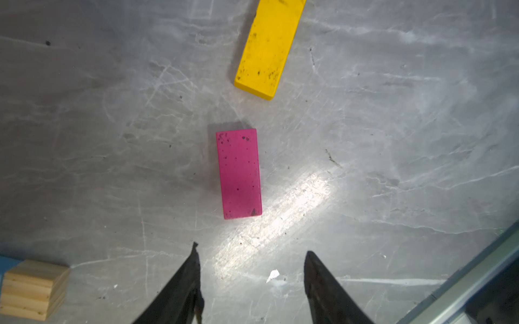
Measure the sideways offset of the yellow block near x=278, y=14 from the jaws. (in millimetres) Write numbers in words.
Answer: Right sixteen millimetres
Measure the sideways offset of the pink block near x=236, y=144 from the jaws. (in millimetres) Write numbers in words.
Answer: Left twelve millimetres
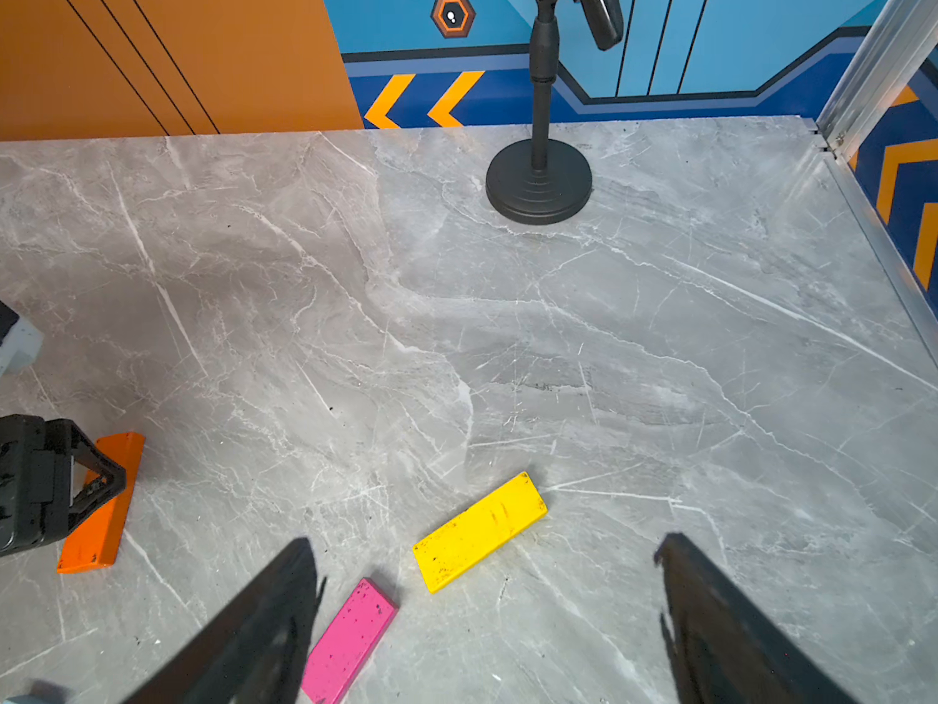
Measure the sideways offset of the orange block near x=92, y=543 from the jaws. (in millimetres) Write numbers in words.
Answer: Left two hundred eighty-one millimetres
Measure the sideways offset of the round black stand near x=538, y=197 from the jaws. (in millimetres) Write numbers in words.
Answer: Right forty-five millimetres
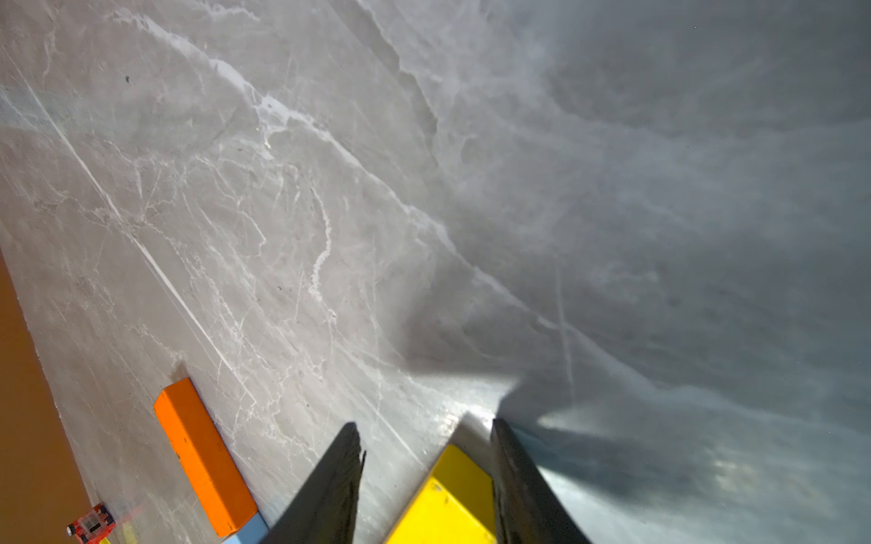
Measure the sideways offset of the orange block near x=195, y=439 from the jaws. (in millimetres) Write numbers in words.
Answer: Left one hundred thirty-eight millimetres
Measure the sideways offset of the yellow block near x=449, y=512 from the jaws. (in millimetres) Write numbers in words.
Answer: Right seven millimetres
